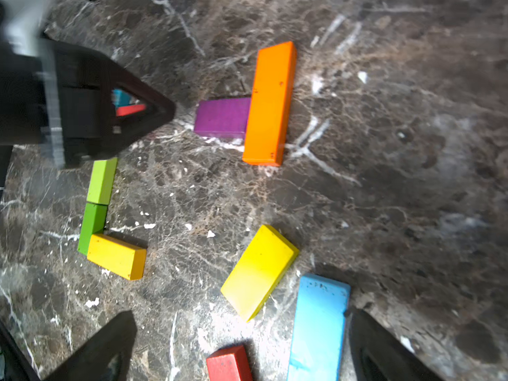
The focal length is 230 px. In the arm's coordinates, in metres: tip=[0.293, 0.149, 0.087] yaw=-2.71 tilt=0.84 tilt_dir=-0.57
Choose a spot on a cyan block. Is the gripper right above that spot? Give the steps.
Cyan block: pixel (320, 321)
Going straight down, the gripper lands at: (295, 292)
Error right in the image ≈ 0.019 m
Error up in the image ≈ -0.011 m
Image right, in the arm's axes = (cos(yaw), sin(yaw)) = (cos(-2.71), sin(-2.71)) = (-0.908, -0.418)
Image up, in the arm's axes = (-sin(yaw), cos(yaw)) = (0.418, -0.908)
Move = error right · image right + error up · image up = 0.019 · (-0.908, -0.418) + (-0.011) · (0.418, -0.908) = (-0.022, 0.002) m
Target = tip + move = (0.293, 0.149) + (-0.022, 0.002) = (0.271, 0.151) m
Distance to move = √((-0.022)² + 0.002²) = 0.022 m
Lined up (within 0.02 m)? 0.022 ≥ 0.02, so no
